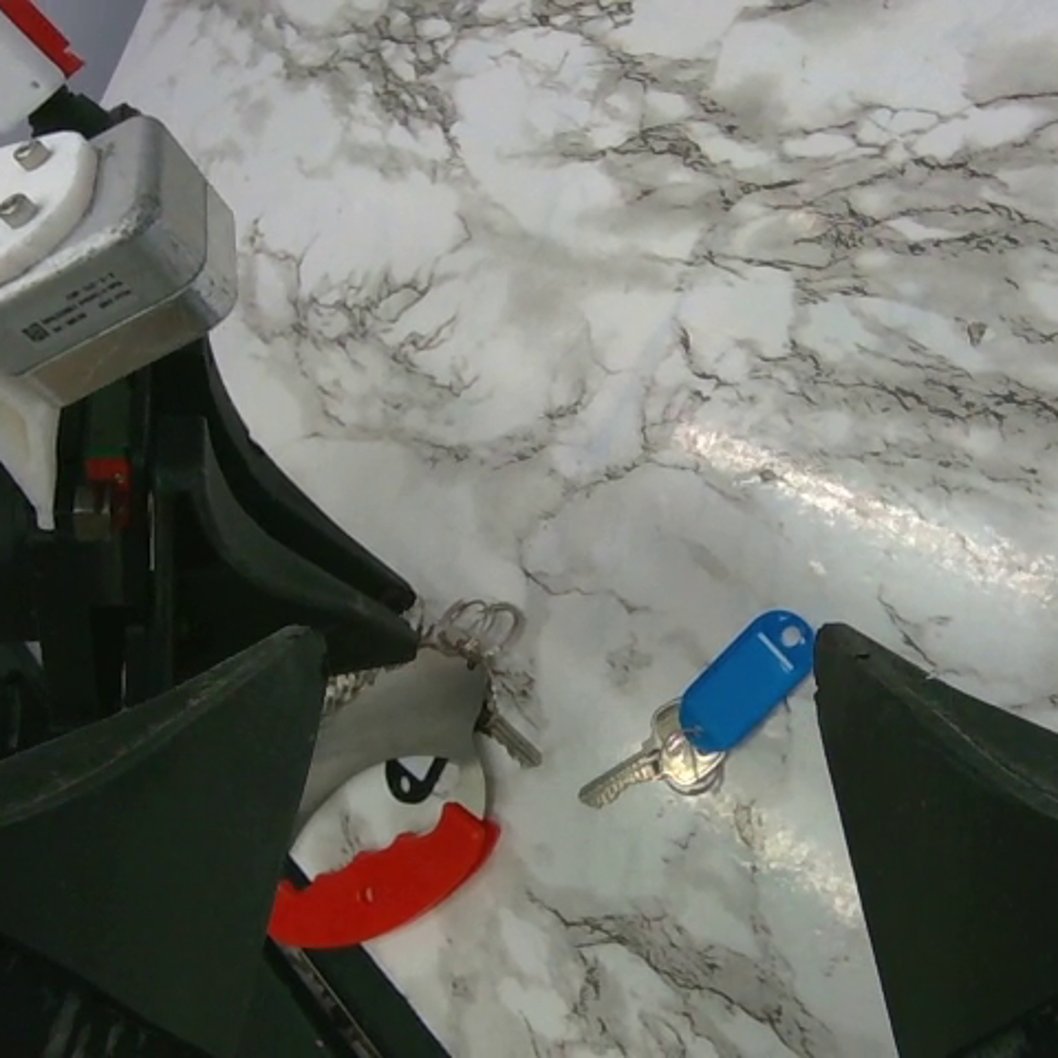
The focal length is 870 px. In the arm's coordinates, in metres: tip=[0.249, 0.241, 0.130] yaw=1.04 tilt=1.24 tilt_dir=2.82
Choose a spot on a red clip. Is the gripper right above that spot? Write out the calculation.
Red clip: pixel (360, 902)
Spot straight below the gripper: (793, 706)
Error right in the picture ~ -0.167 m
Error up in the picture ~ -0.057 m
Picture right, in the arm's axes = (cos(yaw), sin(yaw)) = (cos(1.04), sin(1.04)) = (0.506, 0.862)
Picture up, in the arm's axes = (-sin(yaw), cos(yaw)) = (-0.862, 0.506)
Move = error right * picture right + error up * picture up = -0.167 * (0.506, 0.862) + (-0.057) * (-0.862, 0.506) = (-0.035, -0.173) m
Target = tip + move = (0.249, 0.241) + (-0.035, -0.173) = (0.214, 0.068) m
Length of the move = sqrt((-0.035)**2 + (-0.173)**2) = 0.177 m
Lined up (within 0.02 m)? 0.177 >= 0.02, so no
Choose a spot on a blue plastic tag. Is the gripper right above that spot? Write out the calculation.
Blue plastic tag: pixel (765, 662)
Spot straight below the gripper: (793, 706)
Error right in the picture ~ -0.007 m
Error up in the picture ~ 0.013 m
Picture right, in the arm's axes = (cos(yaw), sin(yaw)) = (cos(1.04), sin(1.04)) = (0.506, 0.862)
Picture up, in the arm's axes = (-sin(yaw), cos(yaw)) = (-0.862, 0.506)
Move = error right * picture right + error up * picture up = -0.007 * (0.506, 0.862) + 0.013 * (-0.862, 0.506) = (-0.015, 0.001) m
Target = tip + move = (0.249, 0.241) + (-0.015, 0.001) = (0.234, 0.242) m
Length of the move = sqrt((-0.015)**2 + 0.001**2) = 0.015 m
Lined up (within 0.02 m)? 0.015 < 0.02, so yes
